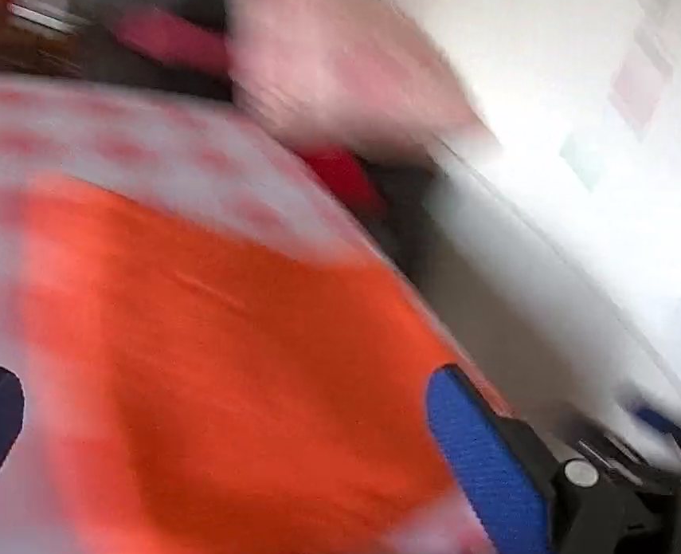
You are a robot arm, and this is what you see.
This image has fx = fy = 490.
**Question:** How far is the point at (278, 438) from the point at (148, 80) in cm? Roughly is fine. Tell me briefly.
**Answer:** Approximately 91 cm.

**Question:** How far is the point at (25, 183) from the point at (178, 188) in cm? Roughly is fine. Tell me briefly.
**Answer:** Approximately 15 cm.

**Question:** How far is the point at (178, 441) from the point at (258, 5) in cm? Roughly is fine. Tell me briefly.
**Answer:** Approximately 118 cm.

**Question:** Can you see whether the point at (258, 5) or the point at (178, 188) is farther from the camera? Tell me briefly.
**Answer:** My answer is the point at (258, 5).

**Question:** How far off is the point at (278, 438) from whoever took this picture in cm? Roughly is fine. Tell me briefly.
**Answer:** About 27 cm from the camera.

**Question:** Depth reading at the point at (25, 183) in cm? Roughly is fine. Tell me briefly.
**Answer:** Somewhere near 34 cm.

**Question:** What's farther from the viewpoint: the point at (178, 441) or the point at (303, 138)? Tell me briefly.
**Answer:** The point at (303, 138) is further.

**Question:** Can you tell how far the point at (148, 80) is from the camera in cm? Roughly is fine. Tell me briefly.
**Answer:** Somewhere near 93 cm.

